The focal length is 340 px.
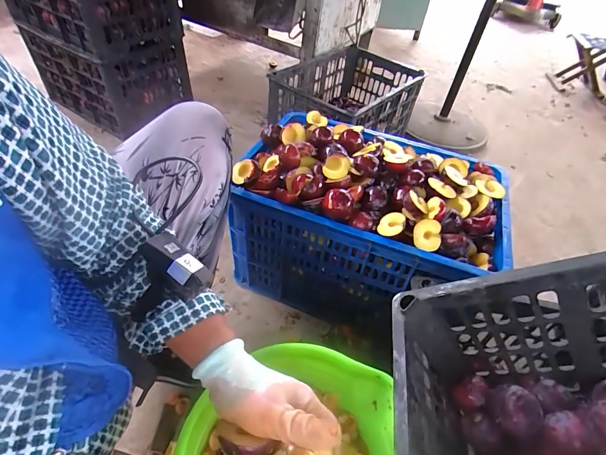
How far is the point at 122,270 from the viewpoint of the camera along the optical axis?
0.336 metres

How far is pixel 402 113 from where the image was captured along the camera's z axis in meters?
1.284

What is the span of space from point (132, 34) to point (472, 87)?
5.560 ft

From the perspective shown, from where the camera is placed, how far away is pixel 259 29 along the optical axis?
1.215m

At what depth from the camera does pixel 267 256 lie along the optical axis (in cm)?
74.8

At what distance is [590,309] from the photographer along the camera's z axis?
0.367 metres

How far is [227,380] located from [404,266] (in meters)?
0.410

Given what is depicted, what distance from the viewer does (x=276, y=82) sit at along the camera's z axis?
3.436 ft

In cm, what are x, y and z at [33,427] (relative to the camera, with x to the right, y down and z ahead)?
(-19.0, 14.1, 24.2)

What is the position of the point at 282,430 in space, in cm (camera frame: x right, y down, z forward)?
(-1.8, 17.3, 29.3)

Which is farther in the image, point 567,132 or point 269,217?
point 567,132

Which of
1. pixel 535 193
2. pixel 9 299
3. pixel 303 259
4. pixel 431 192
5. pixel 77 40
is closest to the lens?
pixel 9 299

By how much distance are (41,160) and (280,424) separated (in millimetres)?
274

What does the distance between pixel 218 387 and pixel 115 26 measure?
1.069 meters

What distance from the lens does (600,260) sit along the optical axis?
330mm

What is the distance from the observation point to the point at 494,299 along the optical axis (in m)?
0.388

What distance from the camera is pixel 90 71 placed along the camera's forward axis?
3.424 ft

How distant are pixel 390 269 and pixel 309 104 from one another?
58.9 centimetres

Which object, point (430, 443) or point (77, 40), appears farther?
point (77, 40)

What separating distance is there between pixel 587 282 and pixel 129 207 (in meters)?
0.464

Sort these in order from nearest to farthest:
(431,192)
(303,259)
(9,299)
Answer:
(9,299) < (431,192) < (303,259)

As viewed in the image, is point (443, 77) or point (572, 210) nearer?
point (572, 210)

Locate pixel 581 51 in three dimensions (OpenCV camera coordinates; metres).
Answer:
(1.434, -0.907, 1.771)
